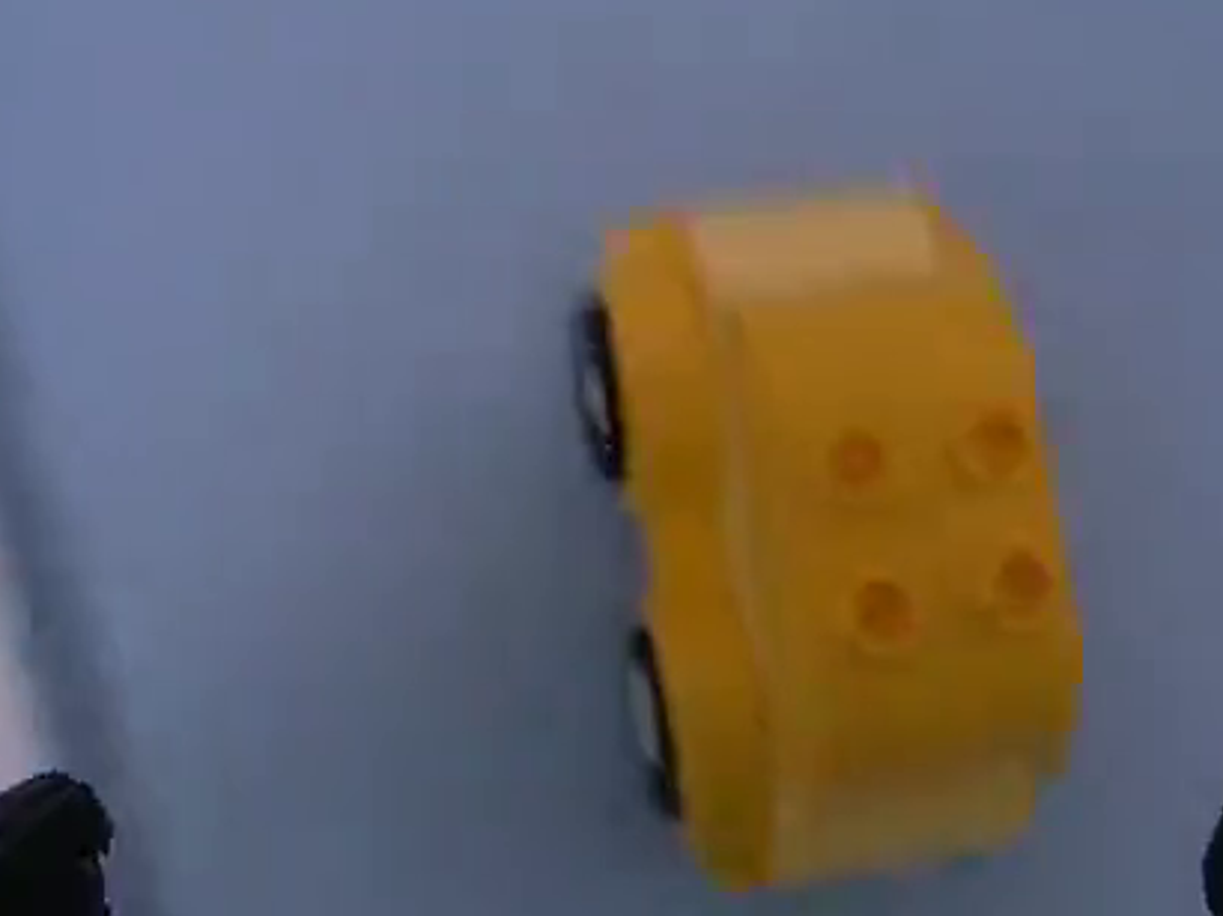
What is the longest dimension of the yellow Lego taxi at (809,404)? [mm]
84 mm end to end.

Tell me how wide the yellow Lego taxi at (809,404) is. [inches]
My estimate is 2.0 in.

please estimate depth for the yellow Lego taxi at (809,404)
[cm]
Around 12.7 cm.

